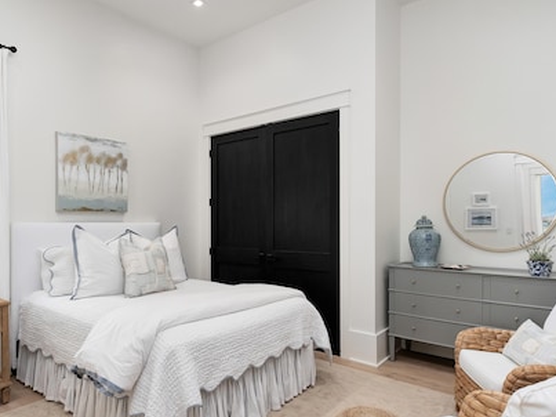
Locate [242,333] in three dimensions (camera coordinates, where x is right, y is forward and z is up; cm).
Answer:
(-23, 244, -77)

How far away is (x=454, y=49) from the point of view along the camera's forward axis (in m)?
4.00

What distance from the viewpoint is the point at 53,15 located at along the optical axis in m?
3.48

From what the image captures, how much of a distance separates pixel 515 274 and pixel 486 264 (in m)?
0.45

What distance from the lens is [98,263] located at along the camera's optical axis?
3008mm

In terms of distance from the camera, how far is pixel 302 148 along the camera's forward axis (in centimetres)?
413

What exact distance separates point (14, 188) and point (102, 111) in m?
1.16

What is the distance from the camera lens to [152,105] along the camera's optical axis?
4.38 metres

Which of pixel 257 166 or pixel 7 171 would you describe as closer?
pixel 7 171

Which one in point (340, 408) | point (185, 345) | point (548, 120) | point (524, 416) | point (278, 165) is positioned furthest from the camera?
point (278, 165)

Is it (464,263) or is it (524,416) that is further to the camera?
(464,263)

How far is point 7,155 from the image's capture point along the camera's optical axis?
3.01 meters

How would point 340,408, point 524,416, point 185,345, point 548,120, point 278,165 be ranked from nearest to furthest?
point 524,416 < point 185,345 < point 340,408 < point 548,120 < point 278,165

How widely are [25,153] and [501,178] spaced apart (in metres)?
4.07

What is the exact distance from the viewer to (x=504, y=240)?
3.71m

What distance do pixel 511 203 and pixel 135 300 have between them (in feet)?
10.5

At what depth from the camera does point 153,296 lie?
2983mm

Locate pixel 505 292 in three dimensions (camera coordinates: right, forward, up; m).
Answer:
(1.69, 3.26, -0.64)

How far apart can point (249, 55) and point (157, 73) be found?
1.03m

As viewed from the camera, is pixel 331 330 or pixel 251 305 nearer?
pixel 251 305

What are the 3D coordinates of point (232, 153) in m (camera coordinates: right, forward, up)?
(-0.55, 4.65, 0.62)

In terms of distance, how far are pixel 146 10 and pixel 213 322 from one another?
3308 millimetres

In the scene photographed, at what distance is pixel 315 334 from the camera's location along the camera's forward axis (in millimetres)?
3077
